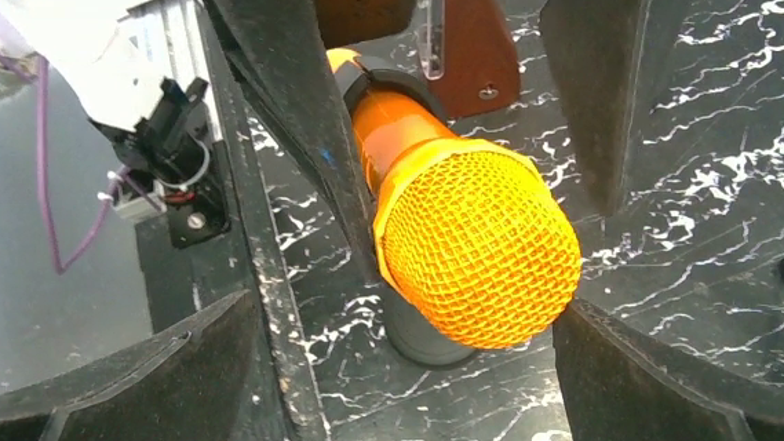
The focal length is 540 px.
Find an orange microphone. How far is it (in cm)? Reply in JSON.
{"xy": [476, 237], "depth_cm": 11.8}
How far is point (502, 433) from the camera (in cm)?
46.9
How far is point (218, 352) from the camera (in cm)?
12.0
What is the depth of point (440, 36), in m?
0.515
